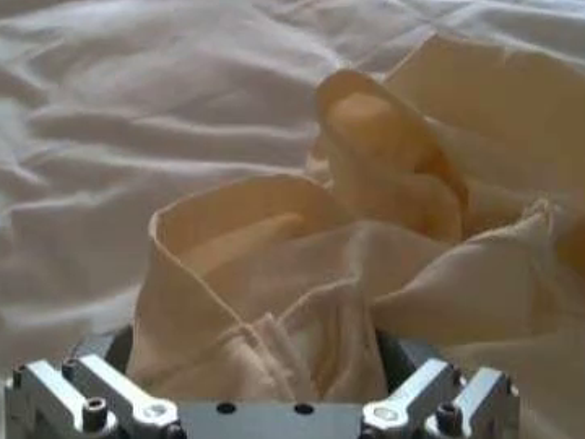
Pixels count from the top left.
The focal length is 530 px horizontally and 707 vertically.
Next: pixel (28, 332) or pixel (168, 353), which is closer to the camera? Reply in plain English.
Pixel (168, 353), I think.

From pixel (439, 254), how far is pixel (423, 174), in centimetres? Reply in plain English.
Around 5.0 centimetres.

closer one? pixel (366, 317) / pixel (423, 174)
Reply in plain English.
Pixel (366, 317) is nearer.

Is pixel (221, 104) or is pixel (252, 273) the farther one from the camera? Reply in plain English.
I'd go with pixel (221, 104).

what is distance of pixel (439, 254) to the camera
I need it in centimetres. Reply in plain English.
Its depth is about 25.0 centimetres.

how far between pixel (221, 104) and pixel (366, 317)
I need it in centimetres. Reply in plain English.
I'd say 24.1 centimetres.

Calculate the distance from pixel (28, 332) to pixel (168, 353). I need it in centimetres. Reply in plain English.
Somewhere around 10.3 centimetres.

